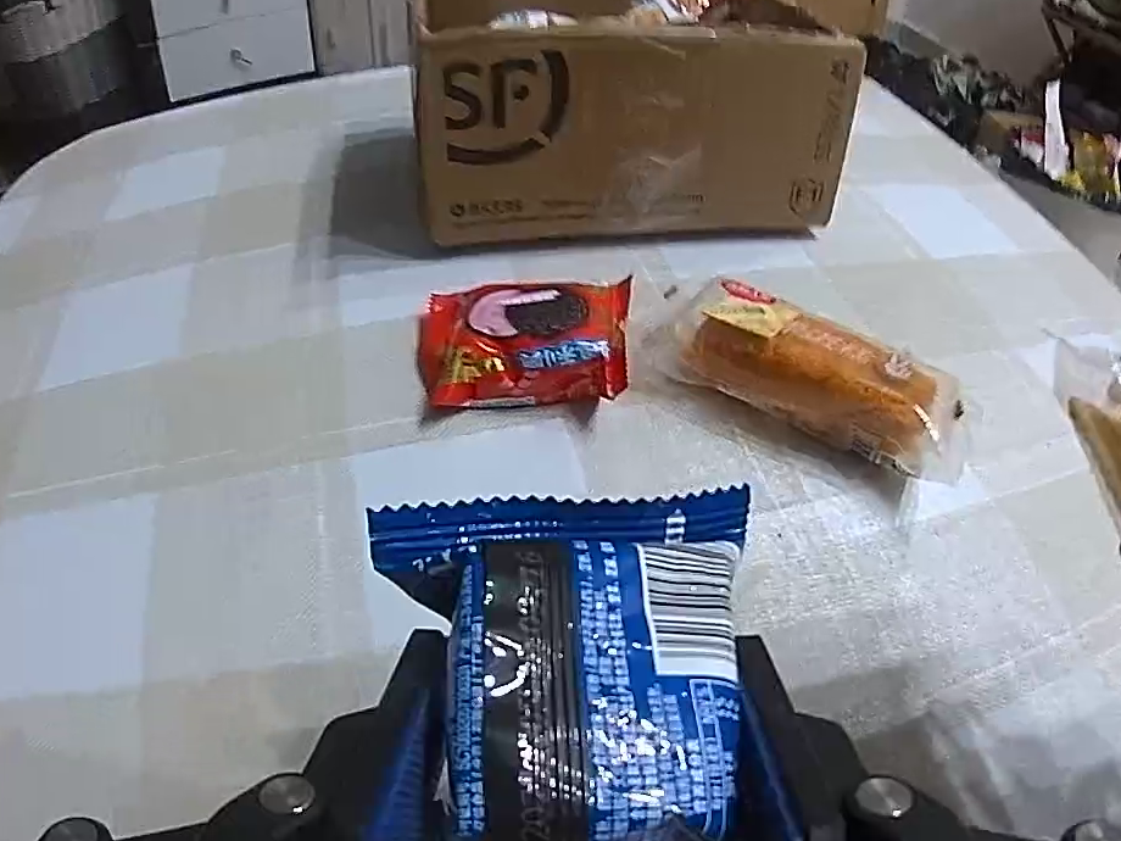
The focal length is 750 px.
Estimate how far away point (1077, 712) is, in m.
0.222
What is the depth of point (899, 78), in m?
2.036
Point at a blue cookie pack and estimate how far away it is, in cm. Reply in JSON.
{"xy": [597, 695], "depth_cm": 9.3}
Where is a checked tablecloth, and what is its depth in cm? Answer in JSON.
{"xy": [122, 427], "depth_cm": 29.9}
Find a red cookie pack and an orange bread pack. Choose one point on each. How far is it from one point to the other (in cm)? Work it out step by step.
Red cookie pack: pixel (530, 341), depth ≈ 30.5 cm
Orange bread pack: pixel (823, 372), depth ≈ 29.1 cm
Gap across the image ≈ 11.9 cm
Depth gap = 30.5 - 29.1 = 1.4 cm
Straight-line distance = sqrt(gap across the image^2 + depth gap^2) = sqrt(11.9^2 + 1.4^2) = 12.0 cm
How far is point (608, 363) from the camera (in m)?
0.305
